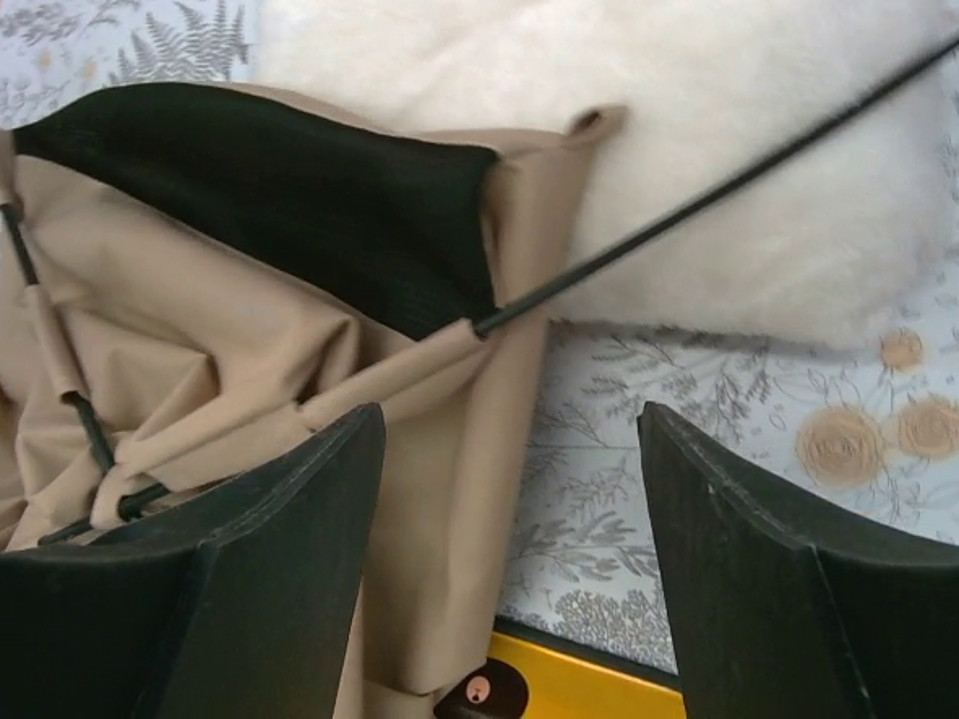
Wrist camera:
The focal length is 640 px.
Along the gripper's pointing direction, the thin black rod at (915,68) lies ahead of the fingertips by 139 millimeters.
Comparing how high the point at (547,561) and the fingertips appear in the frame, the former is lower.
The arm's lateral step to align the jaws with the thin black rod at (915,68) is 144 millimeters right.
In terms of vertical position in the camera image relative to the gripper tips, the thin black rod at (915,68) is further up.
